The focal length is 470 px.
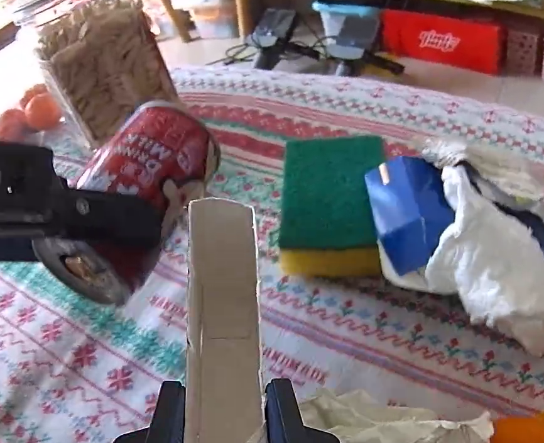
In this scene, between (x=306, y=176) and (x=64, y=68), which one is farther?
(x=64, y=68)

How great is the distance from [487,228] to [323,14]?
3.221ft

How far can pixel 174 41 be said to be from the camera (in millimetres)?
1332

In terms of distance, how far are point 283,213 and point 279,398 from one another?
0.15 metres

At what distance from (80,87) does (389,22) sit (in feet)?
2.77

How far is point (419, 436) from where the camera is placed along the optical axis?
9.8 centimetres

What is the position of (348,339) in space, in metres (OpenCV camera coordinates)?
(0.035, 0.053, 0.205)

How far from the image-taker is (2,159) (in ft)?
0.36

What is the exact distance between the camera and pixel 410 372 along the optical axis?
7.40 inches

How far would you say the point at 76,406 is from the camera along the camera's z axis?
0.20m

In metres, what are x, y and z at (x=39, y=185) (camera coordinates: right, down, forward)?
(-0.065, -0.011, 0.119)

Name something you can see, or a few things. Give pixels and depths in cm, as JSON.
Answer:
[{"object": "green-and-yellow sponge", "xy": [330, 206], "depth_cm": 22.6}]

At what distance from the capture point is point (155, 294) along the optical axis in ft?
0.80

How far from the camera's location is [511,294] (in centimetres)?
15.2

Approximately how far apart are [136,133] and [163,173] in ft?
0.07

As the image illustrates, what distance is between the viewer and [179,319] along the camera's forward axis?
229 millimetres

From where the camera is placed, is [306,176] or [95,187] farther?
[306,176]

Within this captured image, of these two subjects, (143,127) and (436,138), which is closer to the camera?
(143,127)
